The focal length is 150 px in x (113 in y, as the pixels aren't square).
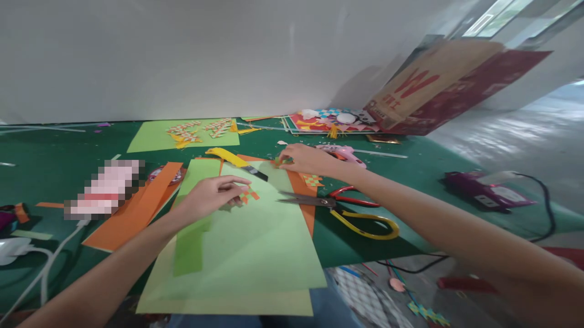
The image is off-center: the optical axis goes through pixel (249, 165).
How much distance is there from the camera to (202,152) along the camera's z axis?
39.4 cm

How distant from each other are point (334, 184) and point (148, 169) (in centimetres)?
41.7

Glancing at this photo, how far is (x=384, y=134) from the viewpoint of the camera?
48.1 centimetres

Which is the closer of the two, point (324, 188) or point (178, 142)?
point (324, 188)

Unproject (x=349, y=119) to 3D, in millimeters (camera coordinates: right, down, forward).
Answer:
(325, -199, 477)

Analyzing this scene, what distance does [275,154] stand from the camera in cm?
39.5

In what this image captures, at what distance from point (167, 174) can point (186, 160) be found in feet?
0.212

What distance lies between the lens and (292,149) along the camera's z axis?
0.986 feet

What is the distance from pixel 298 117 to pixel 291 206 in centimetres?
43.6

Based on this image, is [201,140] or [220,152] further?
[201,140]

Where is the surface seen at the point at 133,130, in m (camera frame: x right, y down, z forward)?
(-0.365, -0.148, 0.465)

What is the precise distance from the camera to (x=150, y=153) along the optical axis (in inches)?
15.35

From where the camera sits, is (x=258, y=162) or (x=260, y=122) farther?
(x=260, y=122)

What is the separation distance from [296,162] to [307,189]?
0.264 ft

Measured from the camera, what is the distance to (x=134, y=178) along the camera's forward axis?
1.026 ft

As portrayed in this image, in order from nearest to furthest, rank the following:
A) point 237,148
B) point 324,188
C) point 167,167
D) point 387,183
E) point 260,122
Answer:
point 387,183, point 324,188, point 167,167, point 237,148, point 260,122

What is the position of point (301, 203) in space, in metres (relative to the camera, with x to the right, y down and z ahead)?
(0.100, 0.094, 0.280)

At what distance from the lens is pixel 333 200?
280 mm

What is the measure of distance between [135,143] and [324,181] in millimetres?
513

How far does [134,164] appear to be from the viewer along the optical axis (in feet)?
1.033

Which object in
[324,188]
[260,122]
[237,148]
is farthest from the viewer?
[260,122]

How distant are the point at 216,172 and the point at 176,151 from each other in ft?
0.513

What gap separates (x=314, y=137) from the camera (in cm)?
46.2
